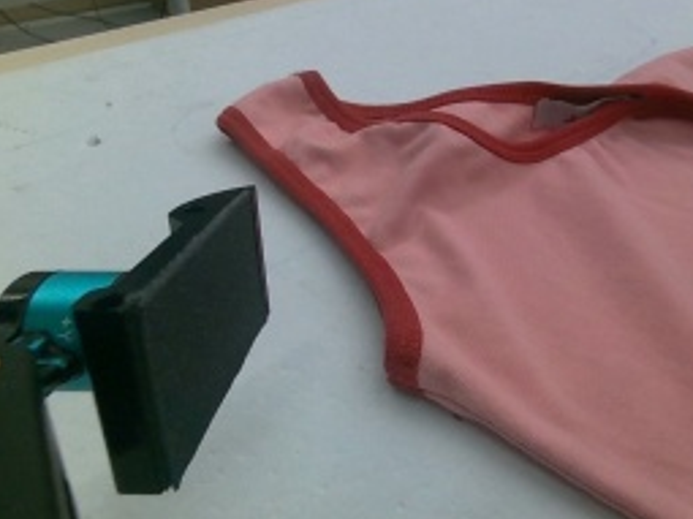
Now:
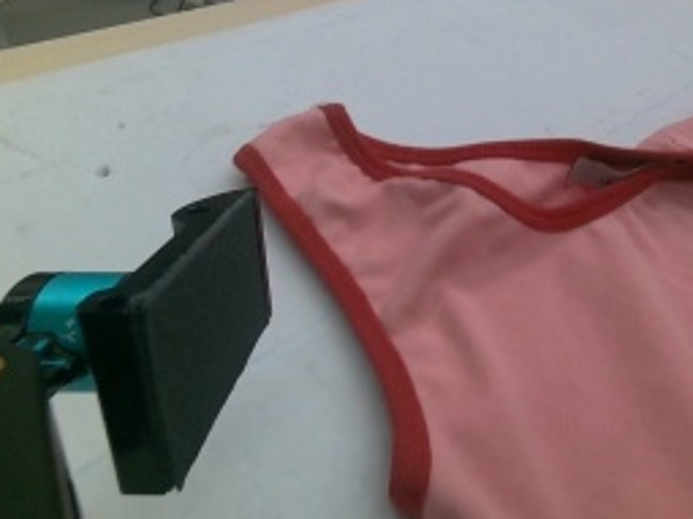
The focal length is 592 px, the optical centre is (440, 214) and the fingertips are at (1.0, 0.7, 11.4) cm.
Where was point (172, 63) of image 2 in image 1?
[155, 54]
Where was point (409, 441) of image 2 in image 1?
[401, 321]
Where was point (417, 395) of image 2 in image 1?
[407, 293]
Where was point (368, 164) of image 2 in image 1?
[345, 120]
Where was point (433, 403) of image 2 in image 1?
[422, 299]
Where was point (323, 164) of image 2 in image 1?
[303, 122]
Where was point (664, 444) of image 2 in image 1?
[641, 323]
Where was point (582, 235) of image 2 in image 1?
[553, 164]
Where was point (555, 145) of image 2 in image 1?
[518, 88]
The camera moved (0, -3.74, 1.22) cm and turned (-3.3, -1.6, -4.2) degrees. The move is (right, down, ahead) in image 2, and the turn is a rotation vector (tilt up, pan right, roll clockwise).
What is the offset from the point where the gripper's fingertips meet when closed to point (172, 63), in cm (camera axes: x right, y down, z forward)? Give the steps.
Match in image 1: (155, 54)
Lens distortion: small
With the camera's turn undone = (155, 54) rotated by (3.3, 1.6, 4.2) degrees = (184, -1)
Shift in y = -1 − 63 = -64 px
Pixels from centre = -1 − 214 = -215 px
Depth = (focal length × move down − pixels from centre × move ahead) ÷ shift = (592 × (-3.74) − (-215) × 1.22) ÷ (-64) = (-2214.08 − (-262.3)) ÷ (-64) = -1951.78 ÷ (-64) = 30.5 cm
Right of the camera = (x − centre x) × depth ÷ focal length = (172 − 440) × 30.5 ÷ 592 = -13.8 cm
Down from the camera = (y − centre y) × depth ÷ focal length = (63 − 214) × 30.5 ÷ 592 = -7.8 cm
From the fingertips = (right, down, depth) − fingertips = (-13.8, -7.8, 30.5) − (1.0, 0.7, 11.4) = (-14.8, -8.5, 19.1) cm
Would the fingertips close on that exact spot? no
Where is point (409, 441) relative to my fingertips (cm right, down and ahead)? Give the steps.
Match in image 1: (401, 321)
Lens distortion: small
With the camera's turn undone = (401, 321) rotated by (3.3, 1.6, 4.2) degrees = (411, 284)
Shift in y = 284 − 441 = -157 px
Pixels from centre = 284 − 214 = 70 px
Depth = (focal length × move down − pixels from centre × move ahead) ÷ shift = (592 × (-3.74) − 70 × 1.22) ÷ (-157) = (-2214.08 − 85.4) ÷ (-157) = -2299.48 ÷ (-157) = 14.6 cm
Right of the camera = (x − centre x) × depth ÷ focal length = (409 − 440) × 14.6 ÷ 592 = -0.8 cm
Down from the camera = (y − centre y) × depth ÷ focal length = (441 − 214) × 14.6 ÷ 592 = 5.6 cm
From the fingertips = (right, down, depth) − fingertips = (-0.8, 5.6, 14.6) − (1.0, 0.7, 11.4) = (-1.8, 4.9, 3.2) cm
Would the fingertips close on that exact spot? no
